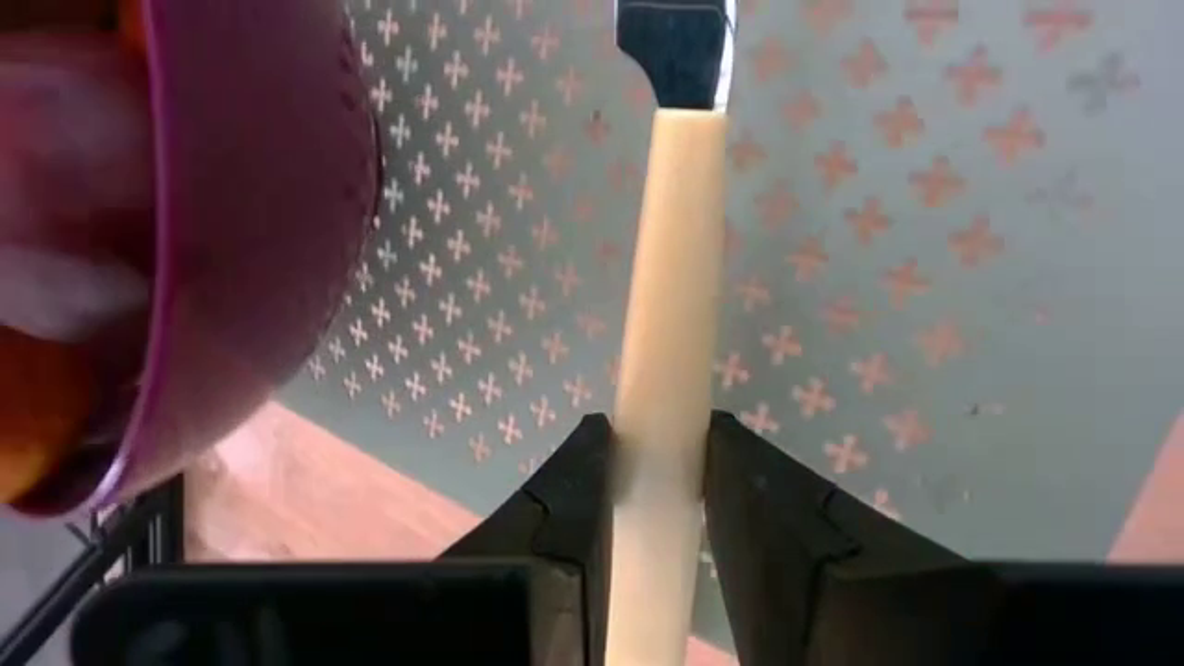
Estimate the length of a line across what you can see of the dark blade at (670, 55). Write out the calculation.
Real span ≈ 1.9 cm
Edge pixels: (628, 55), (731, 55)
Span in the image = 731 - 628 = 103 px
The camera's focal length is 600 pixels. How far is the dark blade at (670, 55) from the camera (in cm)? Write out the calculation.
Distance = focal length × real span / span in the image = 600 × 1.9 / 103 = 11.1 cm
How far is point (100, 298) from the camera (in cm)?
8.2
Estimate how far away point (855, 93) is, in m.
0.098
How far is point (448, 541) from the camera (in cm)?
38.9
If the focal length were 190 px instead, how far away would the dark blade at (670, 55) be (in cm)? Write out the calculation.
Distance = focal length × real span / span in the image = 190 × 1.9 / 103 = 3.5 cm
